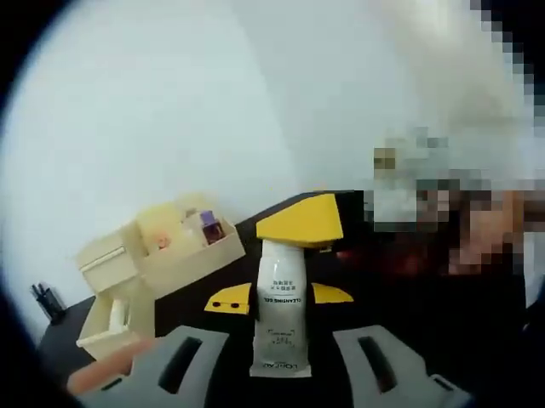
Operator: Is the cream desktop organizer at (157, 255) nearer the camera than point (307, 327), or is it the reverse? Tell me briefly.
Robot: Should be point (307, 327).
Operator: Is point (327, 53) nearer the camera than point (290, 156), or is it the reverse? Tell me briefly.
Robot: Should be point (327, 53).
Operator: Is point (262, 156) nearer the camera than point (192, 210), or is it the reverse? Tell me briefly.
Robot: Should be point (192, 210).
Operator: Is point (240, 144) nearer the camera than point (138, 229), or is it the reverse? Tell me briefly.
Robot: Should be point (138, 229).
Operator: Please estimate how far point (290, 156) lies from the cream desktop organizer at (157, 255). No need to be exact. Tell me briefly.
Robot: approx 58cm
